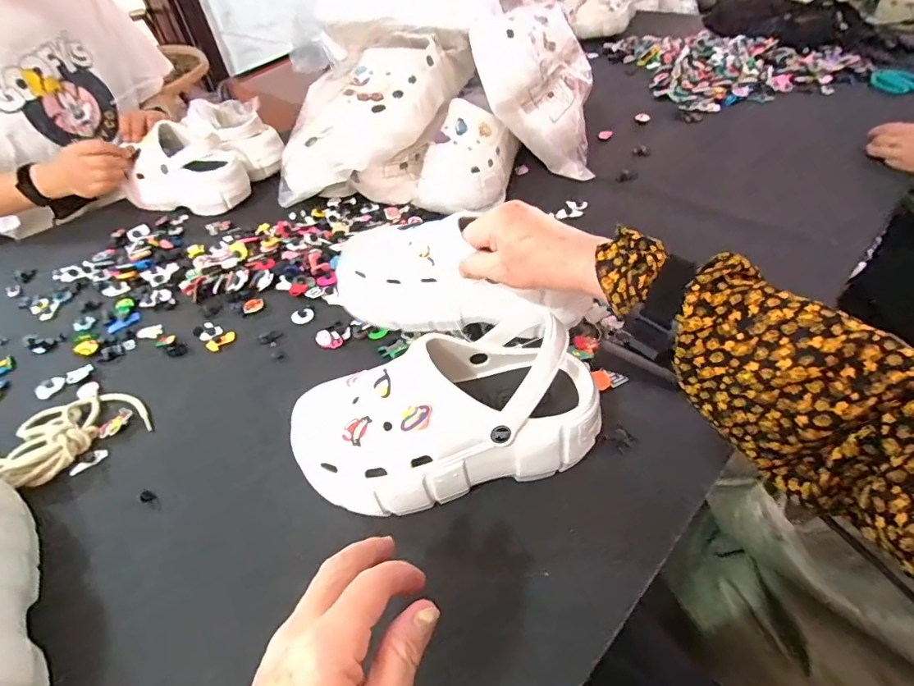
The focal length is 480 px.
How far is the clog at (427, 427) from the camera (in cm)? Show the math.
Edges: (295, 460), (594, 380)
Physical size ≈ 24.2 cm
Size in pixels = √((594 - 295)² + (460 - 380)²) = 310 px
Depth = focal length × physical size / size in pixels = 480 × 24.2 / 310 = 37.5 cm
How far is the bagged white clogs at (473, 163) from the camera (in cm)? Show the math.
Edges: (473, 103), (442, 214)
Physical size ≈ 17.3 cm
Size in pixels = √((473 - 442)² + (214 - 103)²) = 115 px
Depth = focal length × physical size / size in pixels = 480 × 17.3 / 115 = 72.2 cm
